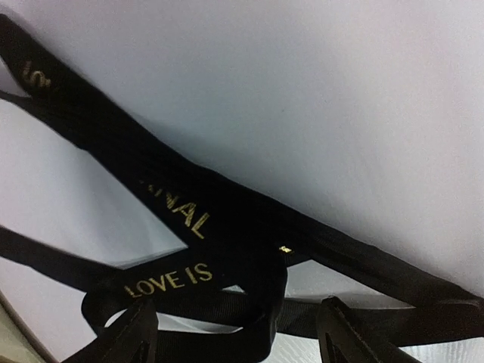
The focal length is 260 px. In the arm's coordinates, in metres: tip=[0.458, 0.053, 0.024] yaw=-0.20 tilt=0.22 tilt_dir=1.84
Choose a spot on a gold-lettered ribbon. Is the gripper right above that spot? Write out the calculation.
Gold-lettered ribbon: pixel (205, 242)
Where the gripper would land: (245, 286)
Error right in the picture ≈ -0.017 m
Error up in the picture ≈ 0.021 m
Picture right, in the arm's axes = (cos(yaw), sin(yaw)) = (cos(-0.20), sin(-0.20)) = (0.980, -0.199)
Picture up, in the arm's axes = (-sin(yaw), cos(yaw)) = (0.199, 0.980)
Move = error right × picture right + error up × picture up = -0.017 × (0.980, -0.199) + 0.021 × (0.199, 0.980) = (-0.012, 0.024) m
New position = tip + move = (0.458, 0.053) + (-0.012, 0.024) = (0.446, 0.077) m
Distance to move = √((-0.012)² + 0.024²) = 0.027 m
Lined up (within 0.02 m)? 0.027 ≥ 0.02, so no
